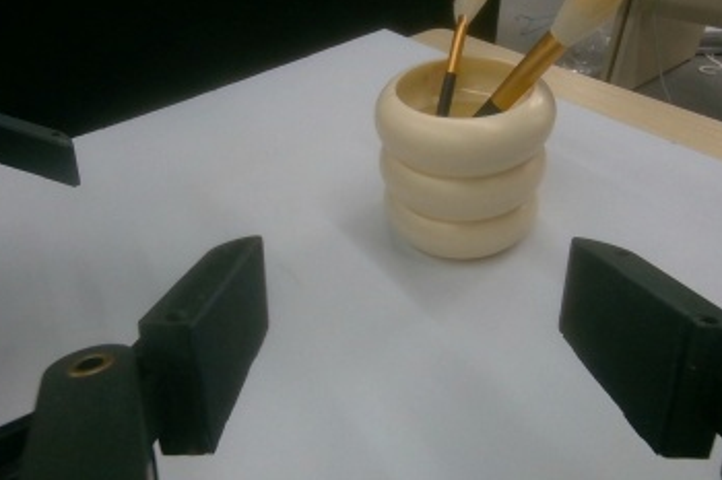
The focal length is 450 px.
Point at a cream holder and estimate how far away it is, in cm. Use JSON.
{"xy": [463, 163], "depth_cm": 23.5}
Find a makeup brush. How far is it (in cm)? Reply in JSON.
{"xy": [584, 11], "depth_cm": 21.1}
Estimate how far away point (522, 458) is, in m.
0.201
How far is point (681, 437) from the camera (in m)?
0.070
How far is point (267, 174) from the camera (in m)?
0.386
